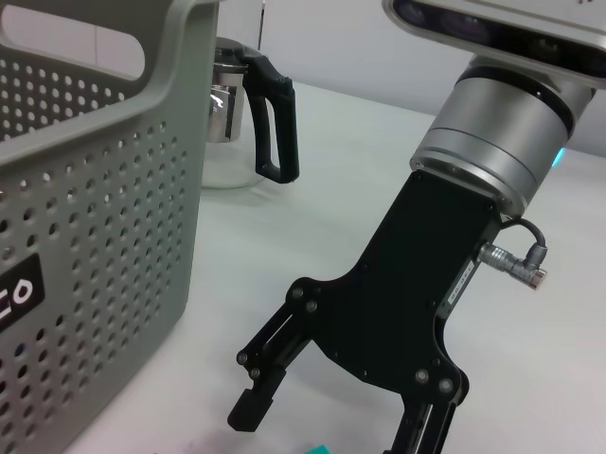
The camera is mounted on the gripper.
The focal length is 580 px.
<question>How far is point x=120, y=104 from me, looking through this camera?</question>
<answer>8.7 inches, roughly.</answer>
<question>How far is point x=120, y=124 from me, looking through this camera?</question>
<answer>8.9 inches, roughly.</answer>
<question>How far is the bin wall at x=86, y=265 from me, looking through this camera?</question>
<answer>9.1 inches, roughly.</answer>
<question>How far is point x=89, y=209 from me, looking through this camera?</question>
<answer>8.9 inches, roughly.</answer>
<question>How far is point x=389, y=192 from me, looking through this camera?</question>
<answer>22.7 inches, roughly.</answer>
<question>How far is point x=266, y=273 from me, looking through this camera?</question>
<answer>16.4 inches, roughly.</answer>
